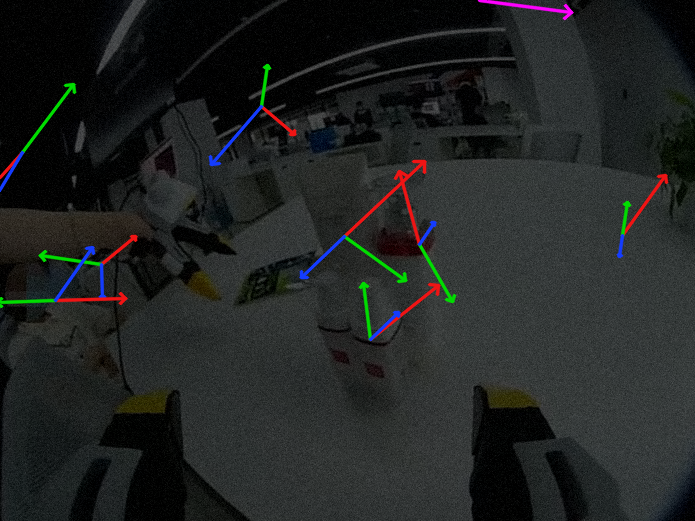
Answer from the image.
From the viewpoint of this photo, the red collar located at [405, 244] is 17.4 centimetres away.
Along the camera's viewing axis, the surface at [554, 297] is 24.6 centimetres out.
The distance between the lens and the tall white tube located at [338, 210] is 19.7 centimetres.
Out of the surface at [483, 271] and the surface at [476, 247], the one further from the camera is the surface at [476, 247].
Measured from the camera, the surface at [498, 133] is 197.1 centimetres away.
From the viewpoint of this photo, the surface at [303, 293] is 39.5 centimetres away.
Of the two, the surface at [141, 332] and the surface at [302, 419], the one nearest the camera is the surface at [302, 419].
